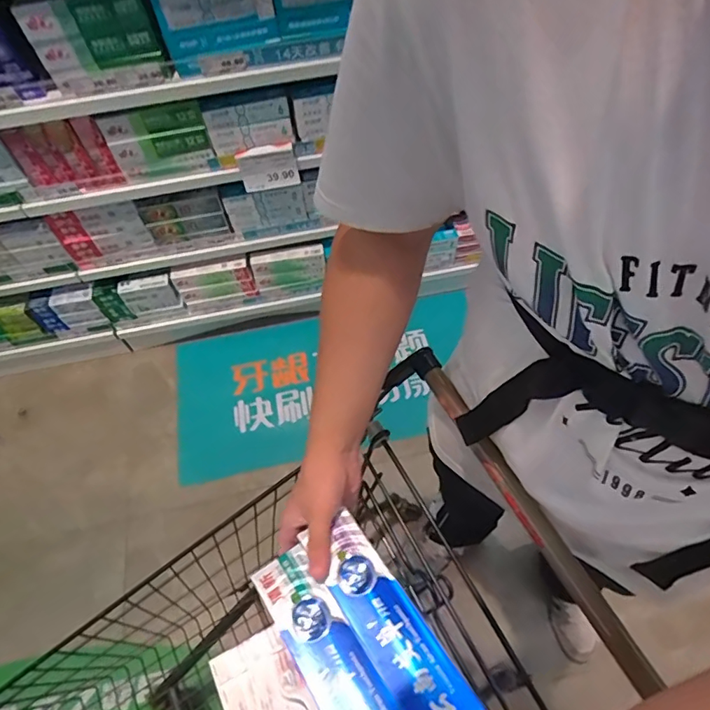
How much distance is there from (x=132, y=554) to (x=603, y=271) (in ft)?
4.376

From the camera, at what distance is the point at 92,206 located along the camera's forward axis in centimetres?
121.5

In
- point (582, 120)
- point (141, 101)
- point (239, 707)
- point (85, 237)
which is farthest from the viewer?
point (85, 237)

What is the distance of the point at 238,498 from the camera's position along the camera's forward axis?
1.369 metres

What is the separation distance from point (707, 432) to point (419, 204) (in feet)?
0.823

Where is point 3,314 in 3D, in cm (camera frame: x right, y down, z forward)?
(-102.8, -12.0, 143.7)

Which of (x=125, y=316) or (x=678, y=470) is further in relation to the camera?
(x=125, y=316)

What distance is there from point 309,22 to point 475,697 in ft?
3.651

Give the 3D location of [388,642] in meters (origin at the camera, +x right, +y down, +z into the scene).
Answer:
(0.029, 0.253, 0.431)

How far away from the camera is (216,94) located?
104.6cm

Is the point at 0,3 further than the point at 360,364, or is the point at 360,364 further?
the point at 0,3

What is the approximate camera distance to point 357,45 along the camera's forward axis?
0.960 feet

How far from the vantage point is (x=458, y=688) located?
0.410 metres

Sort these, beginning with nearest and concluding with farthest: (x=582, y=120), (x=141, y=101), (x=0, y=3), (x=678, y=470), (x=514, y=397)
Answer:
(x=582, y=120), (x=678, y=470), (x=514, y=397), (x=0, y=3), (x=141, y=101)

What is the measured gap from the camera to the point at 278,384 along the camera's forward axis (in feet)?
5.283

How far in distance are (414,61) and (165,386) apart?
5.079ft

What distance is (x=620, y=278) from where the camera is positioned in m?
0.257

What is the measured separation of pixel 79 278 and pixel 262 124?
70.3cm

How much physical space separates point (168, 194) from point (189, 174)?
0.082 m

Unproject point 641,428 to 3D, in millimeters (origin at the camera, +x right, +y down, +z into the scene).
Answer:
(192, 49, 329)

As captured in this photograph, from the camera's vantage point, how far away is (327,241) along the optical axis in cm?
145.9

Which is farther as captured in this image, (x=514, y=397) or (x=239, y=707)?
(x=239, y=707)

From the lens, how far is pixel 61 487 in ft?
4.959
